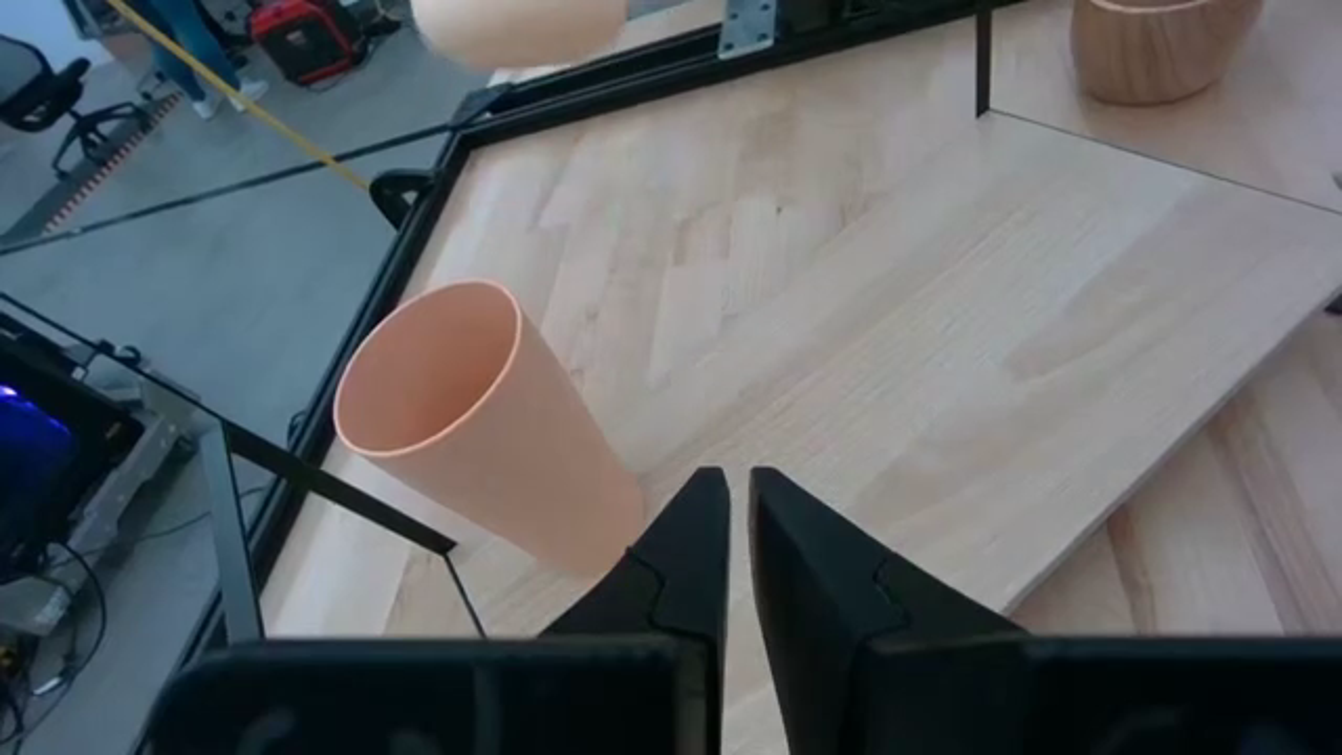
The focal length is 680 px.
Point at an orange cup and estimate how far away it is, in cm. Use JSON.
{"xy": [510, 470], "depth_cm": 23.9}
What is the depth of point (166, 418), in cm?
207.0
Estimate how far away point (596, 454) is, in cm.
28.3
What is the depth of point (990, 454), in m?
0.28
